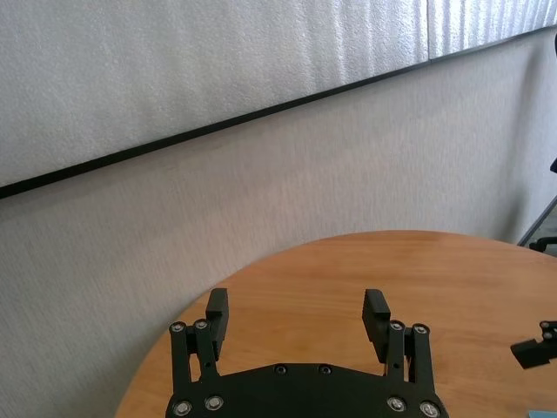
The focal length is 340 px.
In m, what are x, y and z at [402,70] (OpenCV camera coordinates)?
(0.280, -0.311, 0.742)

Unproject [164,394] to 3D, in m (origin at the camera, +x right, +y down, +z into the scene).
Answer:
(-0.123, 0.203, 0.378)

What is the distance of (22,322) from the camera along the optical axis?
394mm

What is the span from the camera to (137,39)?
15.51 inches

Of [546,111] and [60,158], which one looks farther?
[546,111]

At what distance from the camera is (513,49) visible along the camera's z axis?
116.1 cm

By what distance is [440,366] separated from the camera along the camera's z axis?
34.4 centimetres

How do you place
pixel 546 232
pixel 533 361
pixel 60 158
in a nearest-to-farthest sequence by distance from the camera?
pixel 533 361 → pixel 60 158 → pixel 546 232

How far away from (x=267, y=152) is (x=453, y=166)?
74.2 cm

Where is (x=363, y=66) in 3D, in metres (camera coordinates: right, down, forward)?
(0.171, -0.281, 0.655)

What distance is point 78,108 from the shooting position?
0.366m

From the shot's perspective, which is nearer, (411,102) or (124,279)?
(124,279)

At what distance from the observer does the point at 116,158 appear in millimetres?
401

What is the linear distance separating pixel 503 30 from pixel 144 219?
3.905 feet

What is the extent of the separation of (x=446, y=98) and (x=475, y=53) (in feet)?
0.651

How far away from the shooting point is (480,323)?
0.382 meters

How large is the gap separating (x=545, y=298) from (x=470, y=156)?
84.6cm

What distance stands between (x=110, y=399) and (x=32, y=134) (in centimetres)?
37.2

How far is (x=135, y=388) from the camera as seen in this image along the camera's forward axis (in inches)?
15.48

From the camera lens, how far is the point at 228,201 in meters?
0.546

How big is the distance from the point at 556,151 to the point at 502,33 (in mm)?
1166

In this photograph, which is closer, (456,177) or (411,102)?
(411,102)

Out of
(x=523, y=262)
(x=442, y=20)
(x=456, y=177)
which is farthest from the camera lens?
(x=456, y=177)
